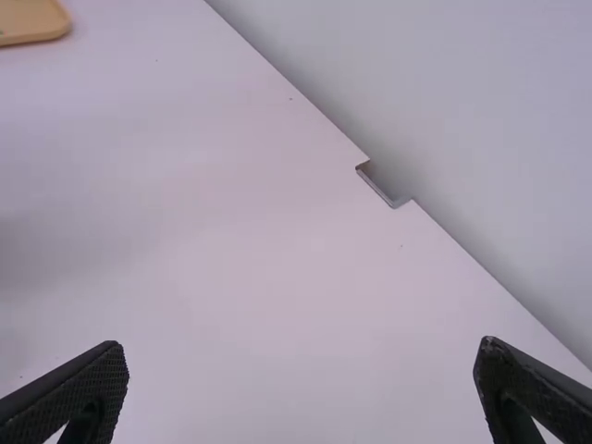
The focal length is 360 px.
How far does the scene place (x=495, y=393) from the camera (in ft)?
0.280

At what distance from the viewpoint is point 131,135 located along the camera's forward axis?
0.359 meters

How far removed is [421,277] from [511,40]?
8.16 inches

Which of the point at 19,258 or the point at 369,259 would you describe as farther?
the point at 369,259

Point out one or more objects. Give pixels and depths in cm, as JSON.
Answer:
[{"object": "notch", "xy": [381, 188], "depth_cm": 41.5}]

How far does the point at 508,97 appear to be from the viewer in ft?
0.979

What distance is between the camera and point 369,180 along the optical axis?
39.4 cm

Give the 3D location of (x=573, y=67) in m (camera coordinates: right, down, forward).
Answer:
(0.198, -0.113, 0.257)

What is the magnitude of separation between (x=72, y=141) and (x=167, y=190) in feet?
0.343

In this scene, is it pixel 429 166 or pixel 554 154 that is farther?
pixel 429 166

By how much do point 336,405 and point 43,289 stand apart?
22.5 cm

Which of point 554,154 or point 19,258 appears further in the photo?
point 554,154

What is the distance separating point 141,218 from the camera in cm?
30.8

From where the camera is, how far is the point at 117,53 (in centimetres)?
42.7

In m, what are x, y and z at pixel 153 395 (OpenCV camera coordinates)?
(-0.094, 0.110, 0.235)

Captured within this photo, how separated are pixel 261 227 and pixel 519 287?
26.2cm

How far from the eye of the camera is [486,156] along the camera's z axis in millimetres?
333

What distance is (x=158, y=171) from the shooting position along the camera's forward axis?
340 millimetres
